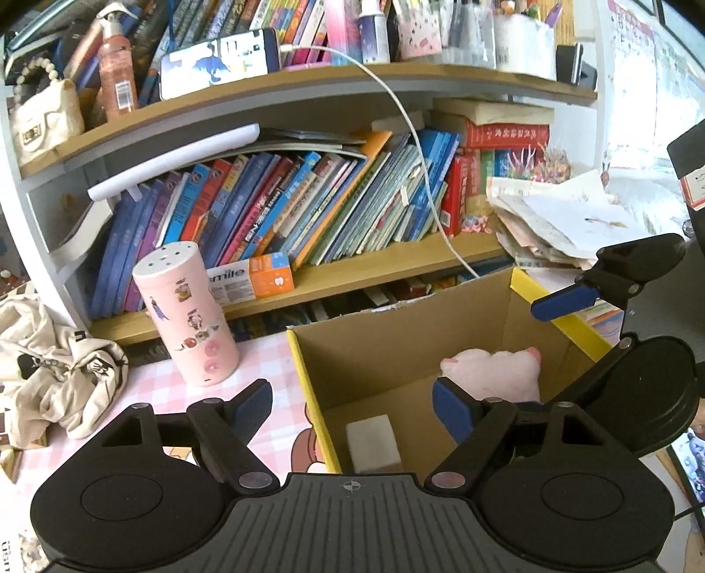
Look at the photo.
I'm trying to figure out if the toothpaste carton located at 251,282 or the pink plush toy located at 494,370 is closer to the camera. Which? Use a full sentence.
The toothpaste carton located at 251,282 and the pink plush toy located at 494,370 differ in depth, and the closer of them is the pink plush toy.
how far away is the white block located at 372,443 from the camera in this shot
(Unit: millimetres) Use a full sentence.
The white block located at 372,443 lies at roughly 267 mm from the camera.
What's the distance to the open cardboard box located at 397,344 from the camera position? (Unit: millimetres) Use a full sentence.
From the lens, the open cardboard box located at 397,344 is about 312 mm away.
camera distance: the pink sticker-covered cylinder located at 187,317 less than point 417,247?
Yep.
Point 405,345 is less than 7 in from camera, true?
Nope.
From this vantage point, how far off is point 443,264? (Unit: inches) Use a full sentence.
Point 443,264 is at a depth of 19.6 in.
